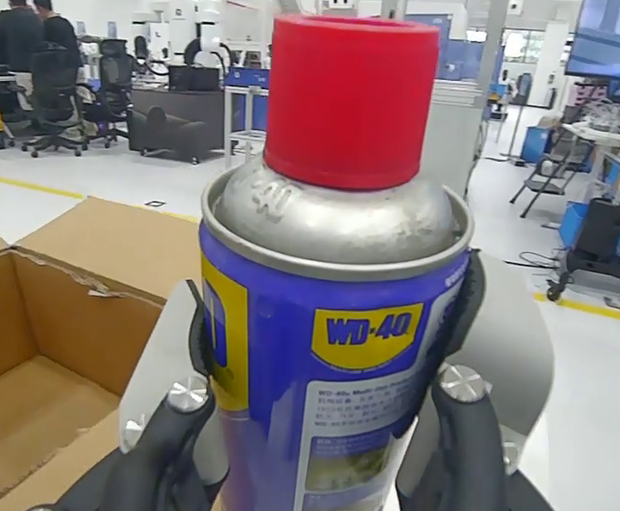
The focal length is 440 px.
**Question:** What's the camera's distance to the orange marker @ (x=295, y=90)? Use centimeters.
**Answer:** Orange marker not visible.

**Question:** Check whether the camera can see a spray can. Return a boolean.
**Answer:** True

